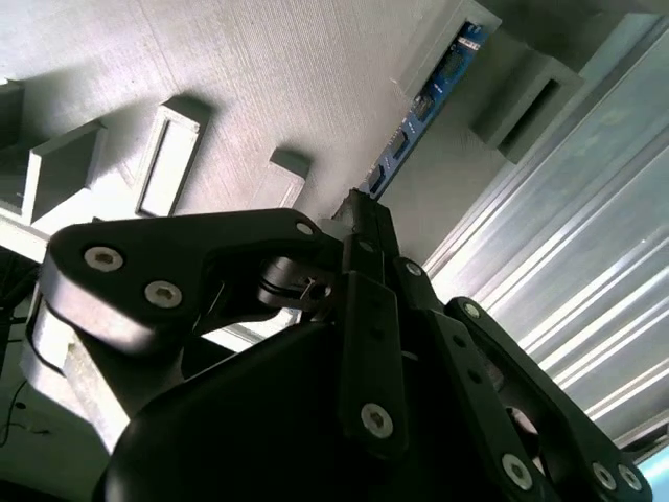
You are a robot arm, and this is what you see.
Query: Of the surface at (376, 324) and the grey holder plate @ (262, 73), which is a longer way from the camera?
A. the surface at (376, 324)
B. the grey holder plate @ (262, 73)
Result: B
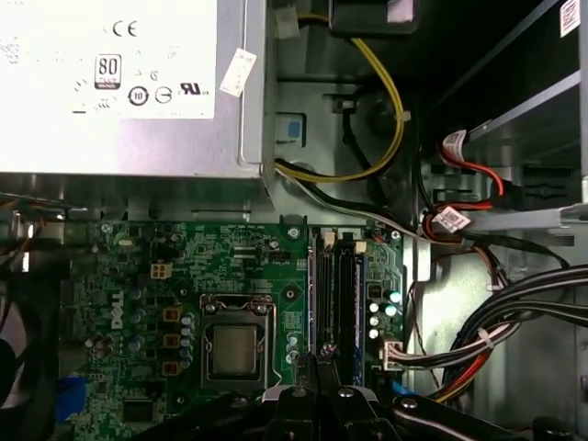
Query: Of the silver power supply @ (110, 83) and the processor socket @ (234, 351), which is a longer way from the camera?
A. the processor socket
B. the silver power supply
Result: A
